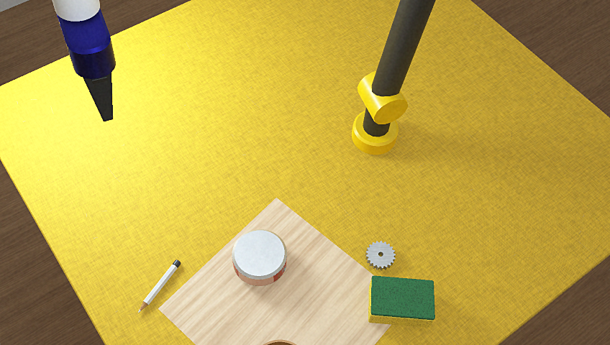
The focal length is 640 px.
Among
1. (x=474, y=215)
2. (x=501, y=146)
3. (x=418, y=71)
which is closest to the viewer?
(x=474, y=215)

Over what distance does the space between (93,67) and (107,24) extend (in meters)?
1.719

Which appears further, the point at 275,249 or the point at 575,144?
the point at 575,144

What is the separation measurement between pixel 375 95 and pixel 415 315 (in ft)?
1.139

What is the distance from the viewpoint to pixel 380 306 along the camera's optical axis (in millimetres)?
938

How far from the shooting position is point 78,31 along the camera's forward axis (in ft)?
2.205

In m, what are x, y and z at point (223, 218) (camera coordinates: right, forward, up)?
(-0.134, 1.053, -0.075)

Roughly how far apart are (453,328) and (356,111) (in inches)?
16.88

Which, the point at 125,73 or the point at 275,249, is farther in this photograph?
the point at 125,73

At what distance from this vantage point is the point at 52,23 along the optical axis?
2.269 meters

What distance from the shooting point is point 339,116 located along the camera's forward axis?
1.173 meters

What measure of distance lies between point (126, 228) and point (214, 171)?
0.574ft

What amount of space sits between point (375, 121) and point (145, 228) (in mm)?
413

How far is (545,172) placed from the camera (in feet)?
3.684

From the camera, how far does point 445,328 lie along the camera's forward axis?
966 mm

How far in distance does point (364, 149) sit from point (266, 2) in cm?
41.5

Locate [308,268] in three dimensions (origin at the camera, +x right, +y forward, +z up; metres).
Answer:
(0.006, 1.010, -0.152)

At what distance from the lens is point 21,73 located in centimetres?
214.3

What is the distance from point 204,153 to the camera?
1.119m

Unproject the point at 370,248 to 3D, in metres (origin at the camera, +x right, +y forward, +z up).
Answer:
(0.105, 1.021, -0.121)

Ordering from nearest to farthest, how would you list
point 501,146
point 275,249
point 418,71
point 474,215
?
point 275,249
point 474,215
point 501,146
point 418,71

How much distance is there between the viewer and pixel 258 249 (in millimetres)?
986
